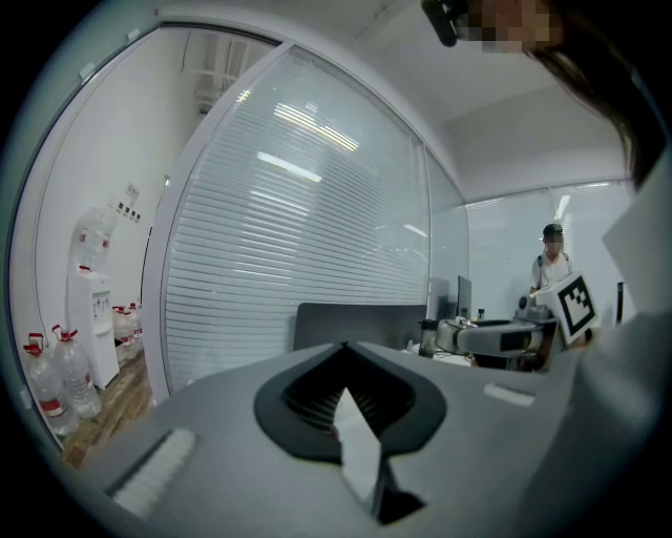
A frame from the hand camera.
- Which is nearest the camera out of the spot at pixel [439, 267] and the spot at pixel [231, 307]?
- The spot at pixel [231, 307] is in front.
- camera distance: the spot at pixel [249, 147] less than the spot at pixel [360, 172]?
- Yes.
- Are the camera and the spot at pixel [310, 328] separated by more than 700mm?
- No.
